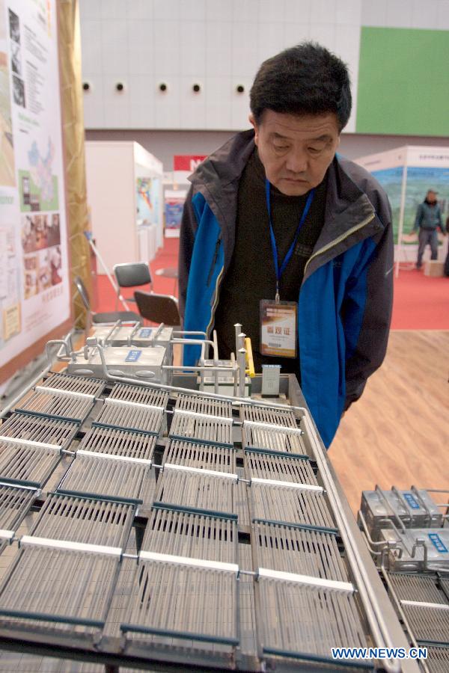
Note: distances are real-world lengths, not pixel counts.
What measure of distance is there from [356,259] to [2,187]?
237 centimetres

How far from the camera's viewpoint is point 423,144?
13711mm

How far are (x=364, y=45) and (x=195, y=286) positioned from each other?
44.0 feet

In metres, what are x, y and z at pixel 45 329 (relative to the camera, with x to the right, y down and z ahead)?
(-1.41, -0.06, 3.91)

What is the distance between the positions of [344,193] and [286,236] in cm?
23

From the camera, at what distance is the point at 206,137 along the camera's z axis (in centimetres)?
1324

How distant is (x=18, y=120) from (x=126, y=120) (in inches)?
408

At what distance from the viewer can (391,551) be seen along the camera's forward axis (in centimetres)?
158

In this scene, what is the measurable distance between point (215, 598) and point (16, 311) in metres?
3.05

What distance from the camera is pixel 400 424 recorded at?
3.56m

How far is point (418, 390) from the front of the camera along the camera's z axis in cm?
417

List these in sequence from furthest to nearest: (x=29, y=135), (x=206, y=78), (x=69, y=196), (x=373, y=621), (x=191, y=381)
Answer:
(x=206, y=78) → (x=69, y=196) → (x=29, y=135) → (x=191, y=381) → (x=373, y=621)

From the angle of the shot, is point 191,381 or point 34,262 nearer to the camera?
point 191,381

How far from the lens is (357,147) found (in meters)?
13.6

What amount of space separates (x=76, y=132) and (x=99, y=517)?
4863 mm

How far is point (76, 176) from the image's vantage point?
493 centimetres

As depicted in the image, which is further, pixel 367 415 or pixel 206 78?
pixel 206 78

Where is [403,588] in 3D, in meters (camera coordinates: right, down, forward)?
(0.54, 0.75, 1.49)

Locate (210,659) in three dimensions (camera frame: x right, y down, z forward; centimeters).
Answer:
(-2, 36, 54)

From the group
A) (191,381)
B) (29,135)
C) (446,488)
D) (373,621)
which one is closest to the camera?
(373,621)

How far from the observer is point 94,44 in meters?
12.0

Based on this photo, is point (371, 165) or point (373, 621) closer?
point (373, 621)

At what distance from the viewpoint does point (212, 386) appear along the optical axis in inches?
52.4
